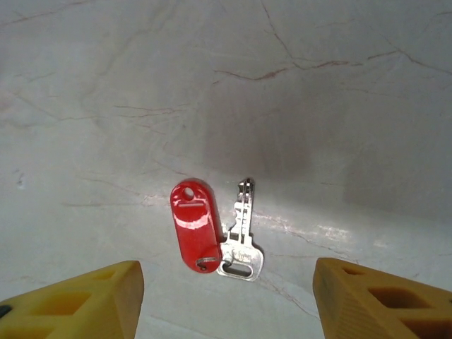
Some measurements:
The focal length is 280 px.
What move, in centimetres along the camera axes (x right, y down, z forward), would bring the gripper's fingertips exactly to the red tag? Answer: [-1.6, -2.0, 4.2]
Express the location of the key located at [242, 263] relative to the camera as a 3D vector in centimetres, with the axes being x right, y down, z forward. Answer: [1.0, 4.6, 13.8]
